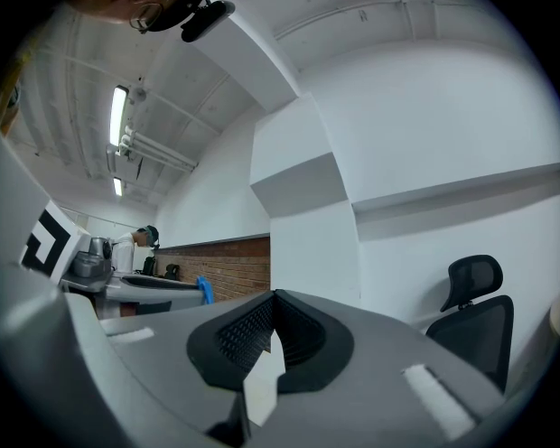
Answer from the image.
### Is the point at [248, 107] nearer to the camera than the point at [389, 222], or the other way round? Answer in a sentence.
That's the point at [389, 222].

### How much farther than the point at [359, 284] is the point at [346, 126] from the camera? Answer in a sentence.
The gap is 17.3 cm.

### Which is the more distant of the point at [254, 178] and the point at [236, 244]? Tell me briefly.
Looks like the point at [236, 244].

### Give me the direct distance from the point at [389, 222] to the point at [236, 244]. Tell me briefly.
Approximately 112.3 cm.

### Distance of the point at [266, 196] from the lens? Tell me briefly.
66.0 cm, roughly.

### How far off is the point at [254, 178] from the point at [266, 196]? Tell me briefly.
Close to 11.0 cm.

